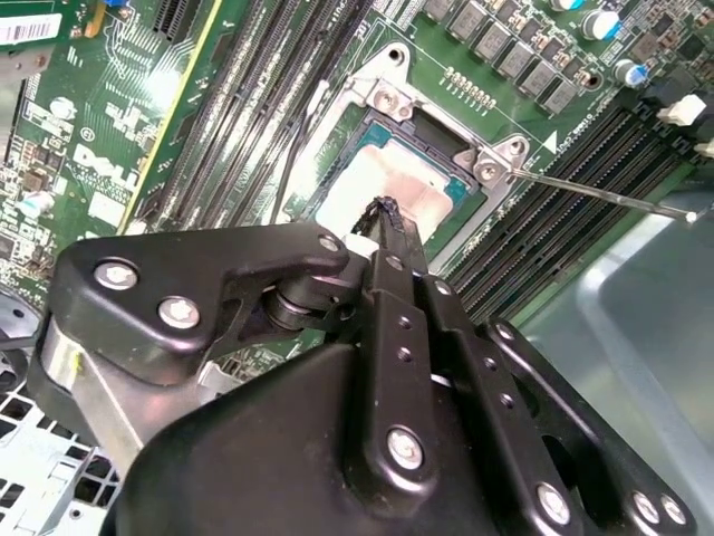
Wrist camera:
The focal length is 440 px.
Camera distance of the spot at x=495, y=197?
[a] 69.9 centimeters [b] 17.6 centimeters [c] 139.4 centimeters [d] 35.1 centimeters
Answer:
b
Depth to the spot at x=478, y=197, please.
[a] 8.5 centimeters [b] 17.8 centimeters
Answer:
b
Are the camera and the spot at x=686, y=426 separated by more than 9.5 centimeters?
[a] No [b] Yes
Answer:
b
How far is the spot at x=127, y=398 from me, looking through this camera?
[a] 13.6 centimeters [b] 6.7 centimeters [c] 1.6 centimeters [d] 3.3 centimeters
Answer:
b
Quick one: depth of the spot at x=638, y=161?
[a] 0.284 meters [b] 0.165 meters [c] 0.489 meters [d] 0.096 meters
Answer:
b
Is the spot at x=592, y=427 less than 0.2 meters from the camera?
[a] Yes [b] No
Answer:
a
